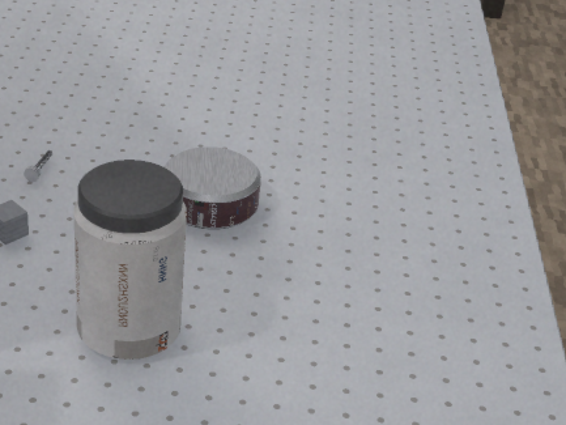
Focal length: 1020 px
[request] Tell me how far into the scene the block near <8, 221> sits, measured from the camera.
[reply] 31.9 in
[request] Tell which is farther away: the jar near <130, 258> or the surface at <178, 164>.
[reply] the surface at <178, 164>
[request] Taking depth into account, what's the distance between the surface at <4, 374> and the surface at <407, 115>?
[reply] 20.8 in
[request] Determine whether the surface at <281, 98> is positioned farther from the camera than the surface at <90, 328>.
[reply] yes
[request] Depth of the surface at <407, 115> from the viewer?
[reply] 41.9 in
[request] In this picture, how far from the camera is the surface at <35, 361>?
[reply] 28.1 in
